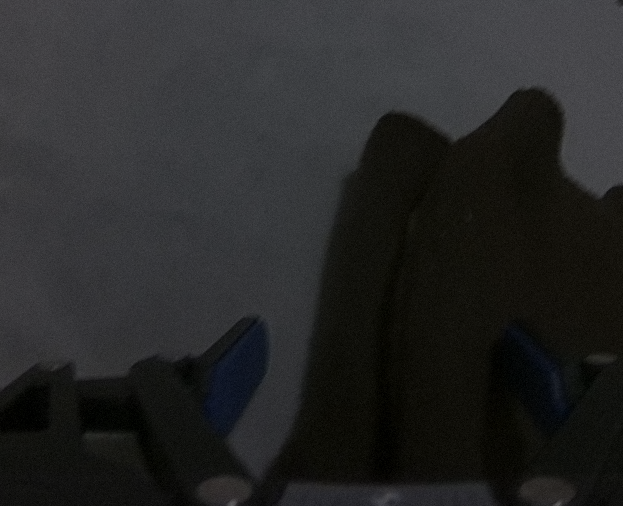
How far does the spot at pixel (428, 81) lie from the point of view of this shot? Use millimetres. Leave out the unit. 289
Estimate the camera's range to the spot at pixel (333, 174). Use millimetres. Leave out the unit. 217
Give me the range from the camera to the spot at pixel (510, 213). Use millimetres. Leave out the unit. 172
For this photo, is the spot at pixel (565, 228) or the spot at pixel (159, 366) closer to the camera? spot at pixel (159, 366)
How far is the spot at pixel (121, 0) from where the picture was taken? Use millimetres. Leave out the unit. 214
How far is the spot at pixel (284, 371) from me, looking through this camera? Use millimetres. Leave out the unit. 164
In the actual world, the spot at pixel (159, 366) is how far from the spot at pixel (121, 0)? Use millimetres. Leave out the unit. 182
